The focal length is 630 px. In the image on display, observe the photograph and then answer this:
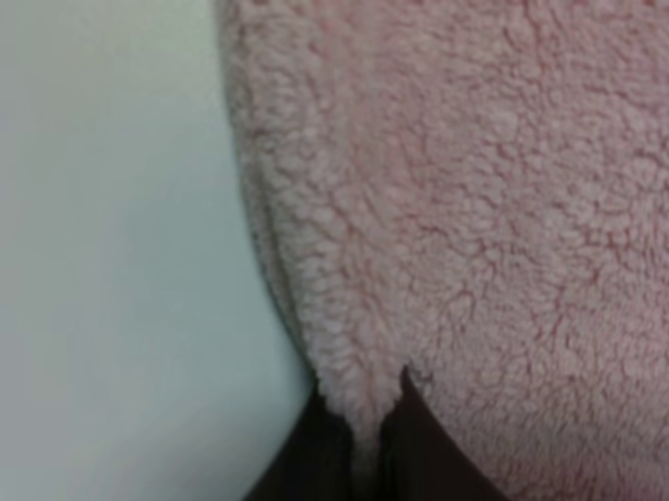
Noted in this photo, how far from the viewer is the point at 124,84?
11.1 centimetres

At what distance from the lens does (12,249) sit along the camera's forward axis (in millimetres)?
115

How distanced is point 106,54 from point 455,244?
69mm

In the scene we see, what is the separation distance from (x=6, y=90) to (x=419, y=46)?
0.237 feet

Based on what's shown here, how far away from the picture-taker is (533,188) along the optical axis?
0.383ft

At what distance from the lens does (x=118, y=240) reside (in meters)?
0.116

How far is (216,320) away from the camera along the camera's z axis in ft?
0.390

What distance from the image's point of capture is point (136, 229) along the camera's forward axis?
0.116 metres

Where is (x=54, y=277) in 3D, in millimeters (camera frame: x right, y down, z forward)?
(-51, 4, 116)

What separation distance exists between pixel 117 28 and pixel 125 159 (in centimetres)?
2.2

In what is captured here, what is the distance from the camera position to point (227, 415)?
12.2cm

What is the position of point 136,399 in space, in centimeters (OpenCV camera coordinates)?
(-3.8, 2.8, 12.1)

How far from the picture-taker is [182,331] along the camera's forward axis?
0.119 metres

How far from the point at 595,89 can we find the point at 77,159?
94 millimetres

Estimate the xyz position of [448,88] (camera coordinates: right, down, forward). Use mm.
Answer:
(20, -30, 114)

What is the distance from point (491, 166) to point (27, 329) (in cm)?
9.0

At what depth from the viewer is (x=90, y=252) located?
11.6 centimetres

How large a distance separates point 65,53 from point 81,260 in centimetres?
3.6
